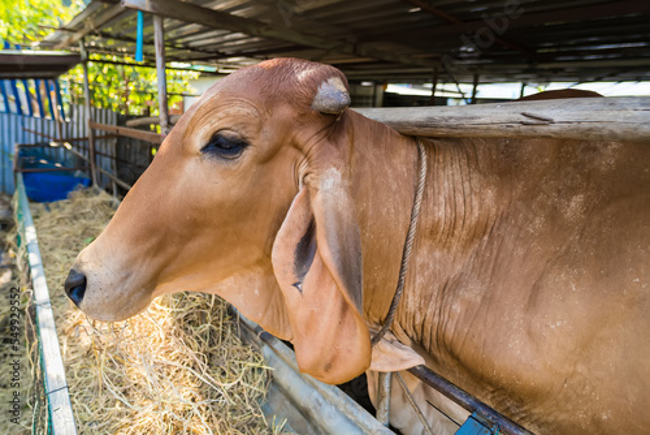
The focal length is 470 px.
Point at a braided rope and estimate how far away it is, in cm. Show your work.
Location: (407, 244)
Opposite edges: (373, 345), (423, 145)
Size in pixels = sqrt((423 - 373)^2 + (345 - 145)^2) = 206 px
Physical size ≈ 43.9 cm
Distance = focal length * physical size / size in pixels = 470 * 43.9 / 206 = 100.2 cm
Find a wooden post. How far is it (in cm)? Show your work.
Location: (89, 113)
Opposite edges: (82, 39), (94, 185)
Size in pixels = sqrt((94 - 82)^2 + (185 - 39)^2) = 146 px
Physical size ≈ 129.8 cm
Distance = focal length * physical size / size in pixels = 470 * 129.8 / 146 = 417.8 cm
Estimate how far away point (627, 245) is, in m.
0.863
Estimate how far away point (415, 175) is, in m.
1.033
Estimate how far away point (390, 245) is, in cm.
98.6
